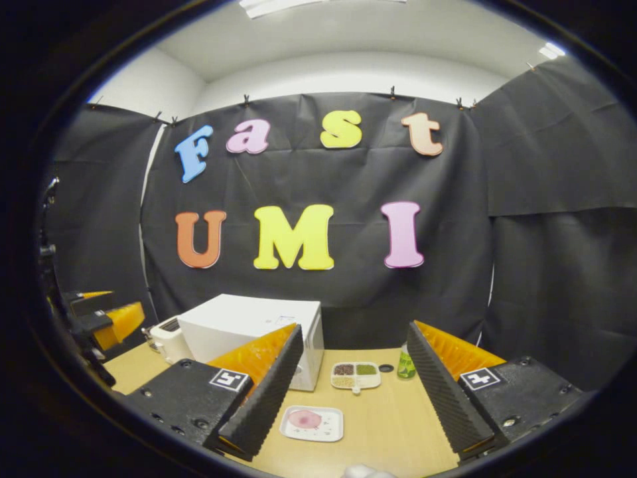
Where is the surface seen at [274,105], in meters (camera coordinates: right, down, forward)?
(-0.270, -0.813, 0.915)

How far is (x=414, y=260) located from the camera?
0.824m

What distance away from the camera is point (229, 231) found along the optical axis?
3.012 ft

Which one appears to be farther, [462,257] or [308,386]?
[462,257]

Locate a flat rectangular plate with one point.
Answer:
(312, 423)

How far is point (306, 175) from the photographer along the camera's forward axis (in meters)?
0.908

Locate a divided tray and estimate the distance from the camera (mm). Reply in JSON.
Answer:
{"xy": [356, 375], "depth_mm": 539}

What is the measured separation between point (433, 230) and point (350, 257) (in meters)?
0.387

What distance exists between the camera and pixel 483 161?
0.766 metres

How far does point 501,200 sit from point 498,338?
72.6 cm

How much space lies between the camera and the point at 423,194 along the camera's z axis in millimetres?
820

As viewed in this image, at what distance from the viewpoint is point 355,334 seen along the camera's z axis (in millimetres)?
851

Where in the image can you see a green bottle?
(407,363)

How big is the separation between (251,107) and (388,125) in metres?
0.747

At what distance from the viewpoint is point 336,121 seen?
902 mm

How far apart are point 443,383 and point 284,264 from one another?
875mm

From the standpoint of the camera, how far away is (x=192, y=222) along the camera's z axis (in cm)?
94.9

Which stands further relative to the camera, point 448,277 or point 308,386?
point 448,277

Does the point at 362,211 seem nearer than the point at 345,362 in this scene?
No

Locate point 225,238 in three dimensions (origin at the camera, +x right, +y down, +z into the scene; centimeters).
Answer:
(-43.2, -0.4, 92.0)
